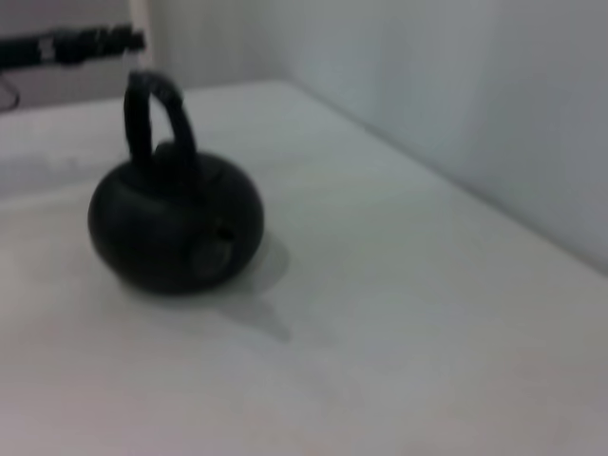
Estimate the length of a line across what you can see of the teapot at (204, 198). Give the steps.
Actual span ~ 11.5 cm
Edge pixels: (113, 170), (263, 216)
Span in pixels = sqrt((263 - 113)**2 + (216 - 170)**2) = 157 px
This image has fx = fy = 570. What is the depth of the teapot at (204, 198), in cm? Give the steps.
Distance from the camera = focal length * actual span / span in pixels = 570 * 11.5 / 157 = 41.8 cm
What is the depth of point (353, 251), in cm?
48.7
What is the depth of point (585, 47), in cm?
44.4
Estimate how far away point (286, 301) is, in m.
0.431
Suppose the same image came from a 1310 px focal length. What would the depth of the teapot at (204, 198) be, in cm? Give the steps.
Distance from the camera = focal length * actual span / span in pixels = 1310 * 11.5 / 157 = 96.0 cm
